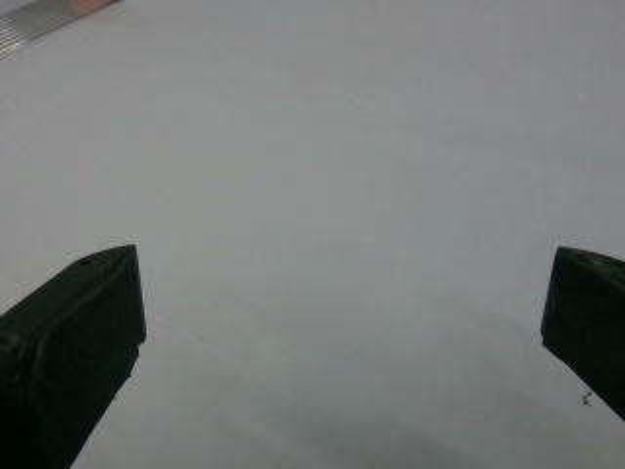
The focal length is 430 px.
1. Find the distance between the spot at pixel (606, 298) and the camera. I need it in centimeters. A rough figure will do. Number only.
7
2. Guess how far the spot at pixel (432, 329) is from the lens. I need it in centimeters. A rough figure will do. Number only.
15
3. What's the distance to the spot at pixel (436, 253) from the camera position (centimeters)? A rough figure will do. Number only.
17
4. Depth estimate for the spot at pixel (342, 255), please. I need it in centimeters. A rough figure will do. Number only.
17
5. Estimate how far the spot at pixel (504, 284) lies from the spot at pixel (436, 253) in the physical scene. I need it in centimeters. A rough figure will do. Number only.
3
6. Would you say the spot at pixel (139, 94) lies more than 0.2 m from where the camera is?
Yes
